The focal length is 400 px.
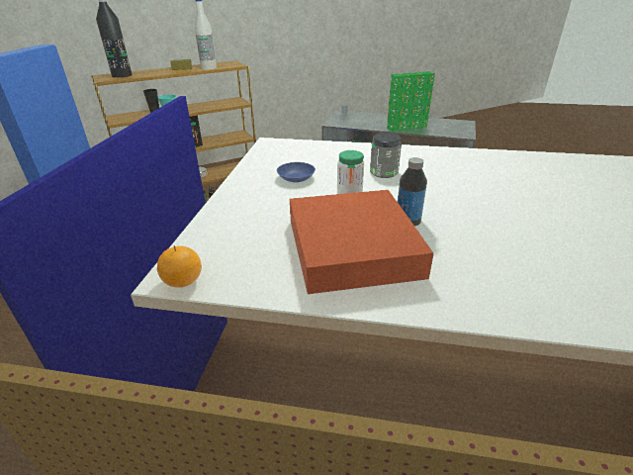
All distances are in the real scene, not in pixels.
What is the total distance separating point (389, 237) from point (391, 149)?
0.363m

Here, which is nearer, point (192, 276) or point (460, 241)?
point (192, 276)

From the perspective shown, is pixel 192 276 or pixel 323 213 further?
pixel 323 213

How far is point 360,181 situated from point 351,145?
36.7 centimetres

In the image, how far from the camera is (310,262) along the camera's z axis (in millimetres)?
658

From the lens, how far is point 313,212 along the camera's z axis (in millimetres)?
794

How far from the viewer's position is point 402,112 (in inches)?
83.17

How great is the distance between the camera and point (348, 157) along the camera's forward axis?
2.899 feet

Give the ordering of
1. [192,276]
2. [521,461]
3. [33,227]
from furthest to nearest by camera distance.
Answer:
[33,227] → [192,276] → [521,461]

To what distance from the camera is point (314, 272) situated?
65.5 cm

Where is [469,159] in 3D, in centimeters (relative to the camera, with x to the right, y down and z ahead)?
(43.5, -22.1, 114.6)

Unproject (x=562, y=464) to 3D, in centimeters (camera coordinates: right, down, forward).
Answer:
(20.8, 19.2, 34.0)

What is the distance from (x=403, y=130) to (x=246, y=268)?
1668 millimetres

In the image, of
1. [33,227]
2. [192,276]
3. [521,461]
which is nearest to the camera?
[521,461]

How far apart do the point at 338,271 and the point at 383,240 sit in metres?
0.105

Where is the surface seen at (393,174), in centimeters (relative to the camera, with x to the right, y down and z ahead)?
(19.9, -16.3, 104.4)

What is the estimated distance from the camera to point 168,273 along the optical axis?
657mm

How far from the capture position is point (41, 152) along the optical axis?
5.025ft

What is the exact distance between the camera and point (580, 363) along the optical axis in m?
1.642

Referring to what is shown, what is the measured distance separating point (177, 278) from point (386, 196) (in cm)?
44.5

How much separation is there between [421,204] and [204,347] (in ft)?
3.768

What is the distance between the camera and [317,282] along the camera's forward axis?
2.190 ft
